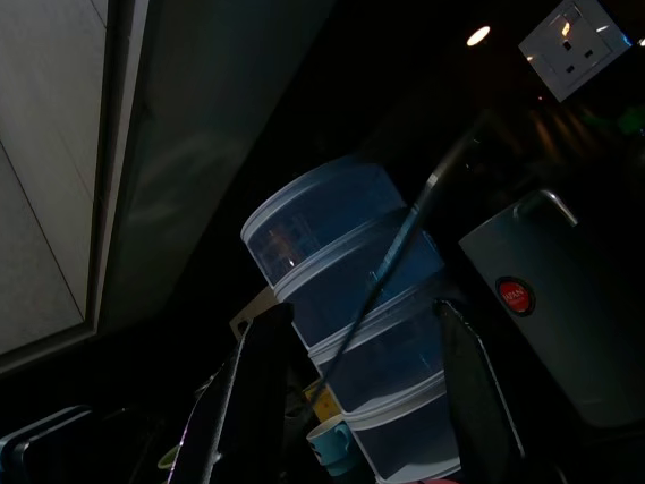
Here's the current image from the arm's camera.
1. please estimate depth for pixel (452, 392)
0.089 metres
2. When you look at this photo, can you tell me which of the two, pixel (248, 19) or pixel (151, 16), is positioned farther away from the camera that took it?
pixel (248, 19)
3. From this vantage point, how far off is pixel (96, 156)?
0.698 metres
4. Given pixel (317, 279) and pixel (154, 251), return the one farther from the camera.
pixel (154, 251)
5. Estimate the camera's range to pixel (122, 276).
1.056 metres
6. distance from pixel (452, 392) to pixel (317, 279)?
0.502 metres
